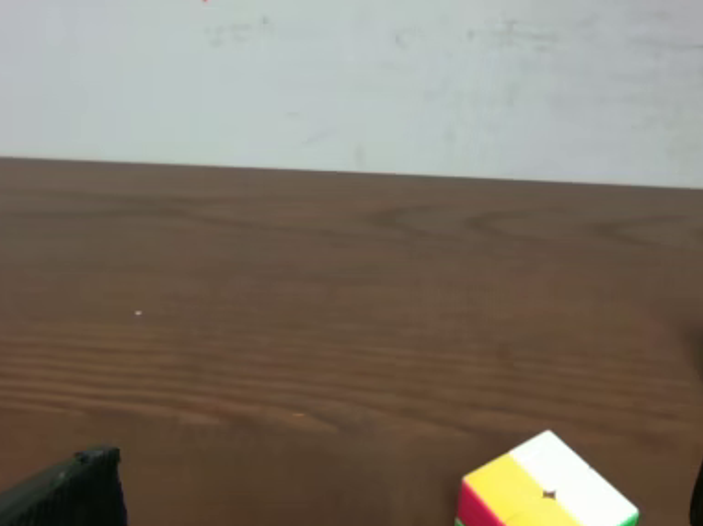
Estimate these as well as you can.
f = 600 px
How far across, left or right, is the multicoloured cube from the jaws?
About 5.4 cm right, I think.
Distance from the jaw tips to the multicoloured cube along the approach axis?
8.4 cm.
